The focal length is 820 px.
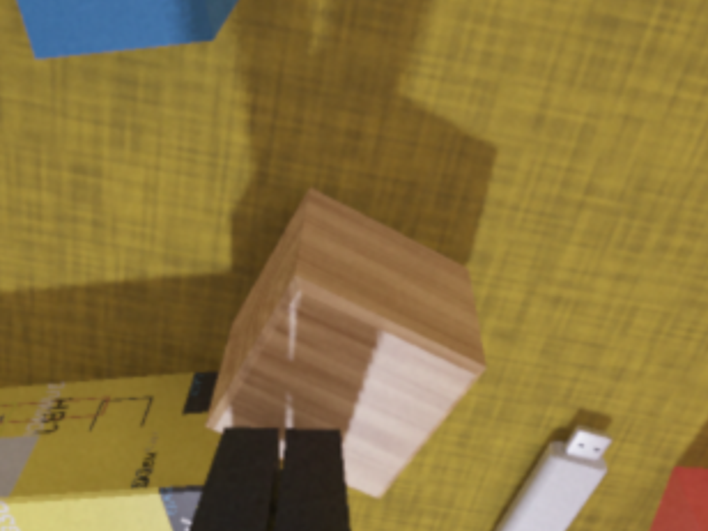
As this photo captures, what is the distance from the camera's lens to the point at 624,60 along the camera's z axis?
0.135 m

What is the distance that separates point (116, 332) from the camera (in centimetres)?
16.3

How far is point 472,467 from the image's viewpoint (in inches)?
7.04

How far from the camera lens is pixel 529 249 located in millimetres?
152

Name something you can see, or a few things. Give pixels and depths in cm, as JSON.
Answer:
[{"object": "plug", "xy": [550, 497], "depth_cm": 17.4}, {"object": "block", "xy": [352, 341], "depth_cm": 12.2}]

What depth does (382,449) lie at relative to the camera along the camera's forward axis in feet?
0.436

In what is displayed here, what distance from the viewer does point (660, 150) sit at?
142 millimetres
